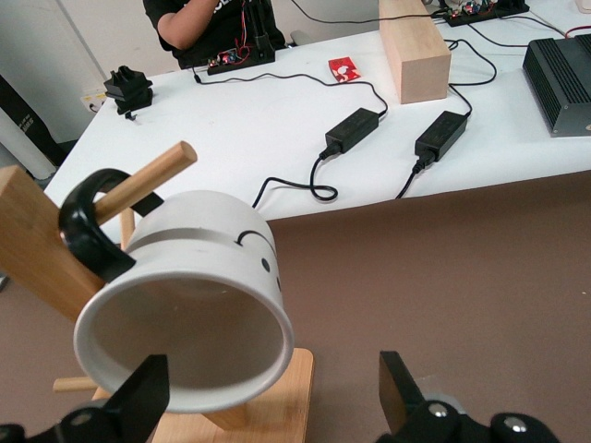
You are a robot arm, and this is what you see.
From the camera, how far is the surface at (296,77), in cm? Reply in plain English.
In this image, the depth of the surface at (296,77) is roughly 90.6cm.
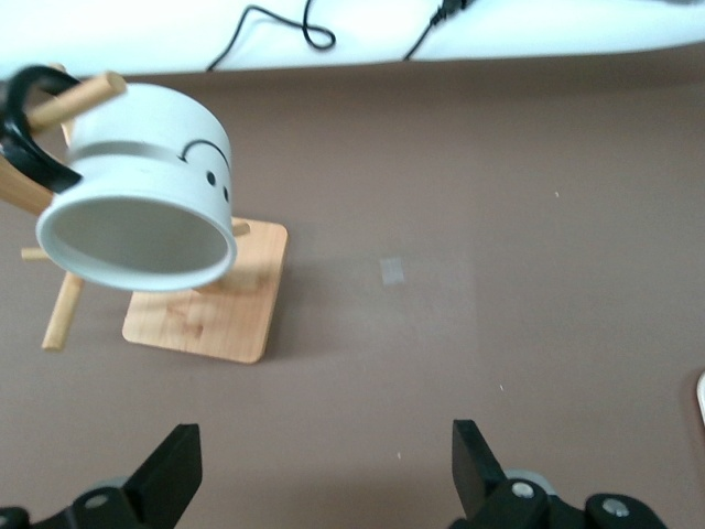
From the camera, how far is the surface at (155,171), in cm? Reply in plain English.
In this image, the depth of the surface at (155,171) is roughly 20.3cm.
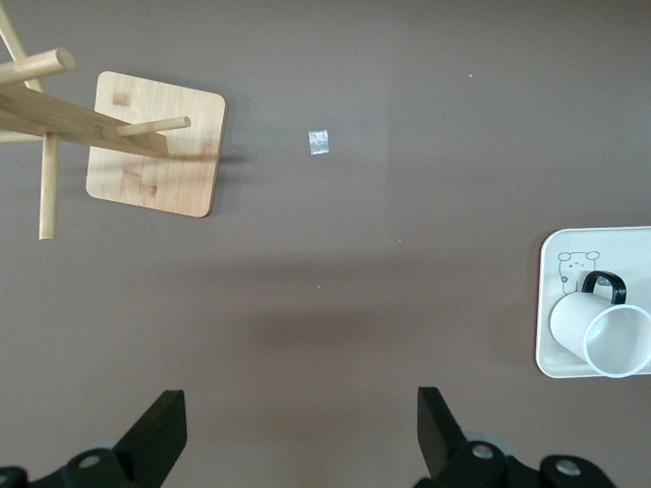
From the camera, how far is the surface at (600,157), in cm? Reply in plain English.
In this image, the depth of the surface at (600,157) is roughly 53.3cm.
